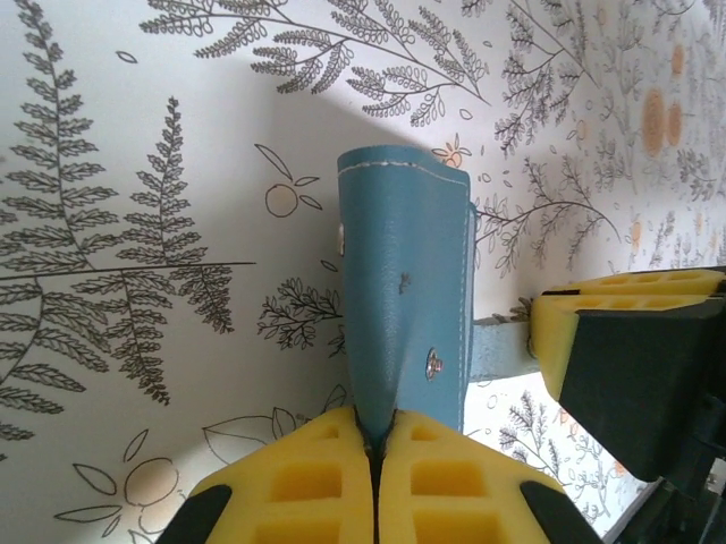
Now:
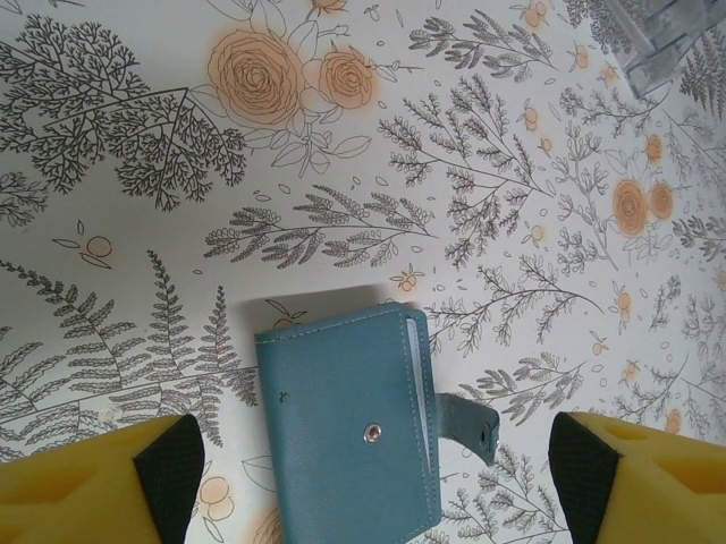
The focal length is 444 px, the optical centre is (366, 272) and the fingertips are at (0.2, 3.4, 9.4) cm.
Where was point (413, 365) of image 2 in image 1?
[467, 272]
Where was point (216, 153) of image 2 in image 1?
out of view
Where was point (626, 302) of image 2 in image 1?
[637, 232]
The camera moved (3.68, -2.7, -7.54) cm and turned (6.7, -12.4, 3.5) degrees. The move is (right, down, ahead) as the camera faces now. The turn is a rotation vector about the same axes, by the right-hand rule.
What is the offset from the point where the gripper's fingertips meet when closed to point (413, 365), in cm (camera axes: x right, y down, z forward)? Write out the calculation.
Match in image 1: (467, 272)
Lens distortion: small
With the camera's turn undone = (467, 272) rotated by (-6.7, 12.4, -3.5) degrees = (578, 317)
Disparity in x = 578 - 413 = 165 px
Pixels from centre = 578 - 366 = 212 px
Depth = (focal length * move right - pixels from centre * move ahead) / disparity = (444 * 3.68 - 212 * (-7.54)) / 165 = (1633.92 - (-1598.48)) / 165 = 3232.4 / 165 = 19.6 cm
Right of the camera = (x - centre x) * depth / focal length = (413 - 366) * 19.6 / 444 = 2.1 cm
Down from the camera = (y - centre y) * depth / focal length = (365 - 272) * 19.6 / 444 = 4.1 cm
From the fingertips = (right, down, depth) - fingertips = (2.1, 4.1, 19.6) - (0.2, 3.4, 9.4) = (1.9, 0.7, 10.2) cm
Between the fingers? no
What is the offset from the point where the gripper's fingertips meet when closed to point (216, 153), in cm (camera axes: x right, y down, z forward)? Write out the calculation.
Match in image 1: out of view, so can't triangulate
Estimated depth ~ 17.2 cm
Right of the camera = (x - centre x) * depth / focal length = (216 - 366) * 17.2 / 444 = -5.8 cm
Down from the camera = (y - centre y) * depth / focal length = (153 - 272) * 17.2 / 444 = -4.6 cm
From the fingertips = (right, down, depth) - fingertips = (-5.8, -4.6, 17.2) - (0.2, 3.4, 9.4) = (-6.0, -8.0, 7.8) cm
Between the fingers? no
